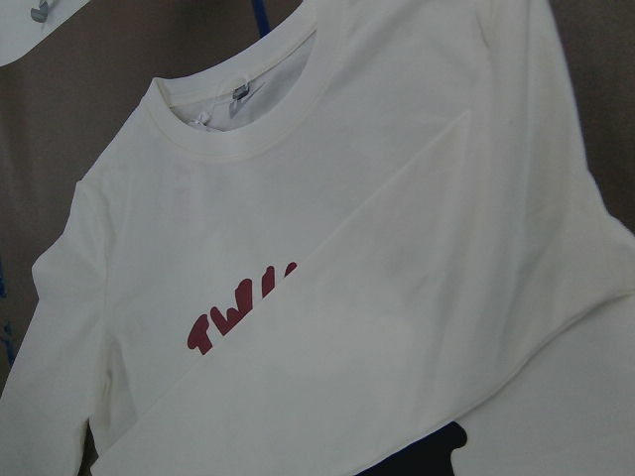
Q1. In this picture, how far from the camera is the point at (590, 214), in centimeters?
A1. About 26.1cm from the camera.

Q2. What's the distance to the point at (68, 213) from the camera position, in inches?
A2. 18.4in from the camera.

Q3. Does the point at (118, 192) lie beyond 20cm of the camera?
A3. yes

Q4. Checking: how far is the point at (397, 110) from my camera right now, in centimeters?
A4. Close to 31.7cm.

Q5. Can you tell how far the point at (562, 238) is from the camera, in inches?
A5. About 10.5in.

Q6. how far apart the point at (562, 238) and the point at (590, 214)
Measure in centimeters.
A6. Estimated: 2.0cm.

